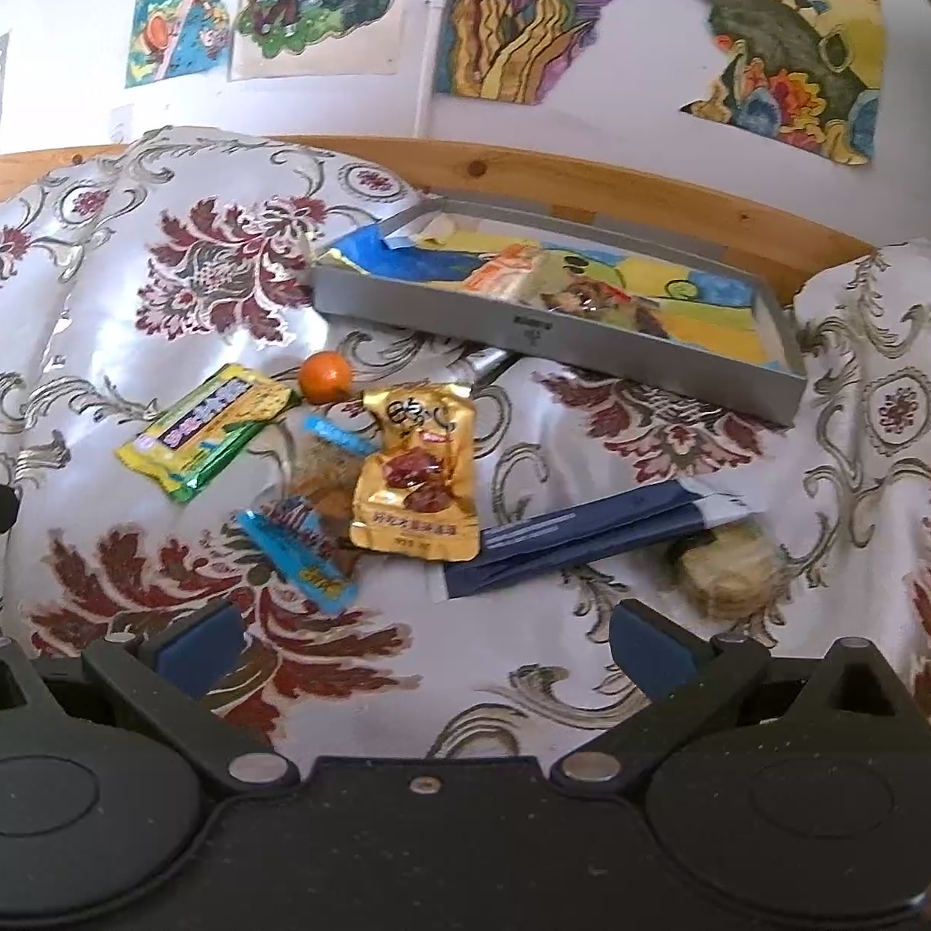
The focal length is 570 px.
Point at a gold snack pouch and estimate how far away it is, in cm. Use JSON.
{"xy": [413, 504], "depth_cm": 27.6}
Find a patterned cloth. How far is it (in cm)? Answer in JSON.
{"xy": [8, 343], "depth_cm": 32.0}
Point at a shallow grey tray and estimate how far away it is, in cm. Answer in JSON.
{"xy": [762, 391], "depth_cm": 30.6}
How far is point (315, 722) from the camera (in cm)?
16.2
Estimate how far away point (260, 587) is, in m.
0.24
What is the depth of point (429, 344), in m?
0.40
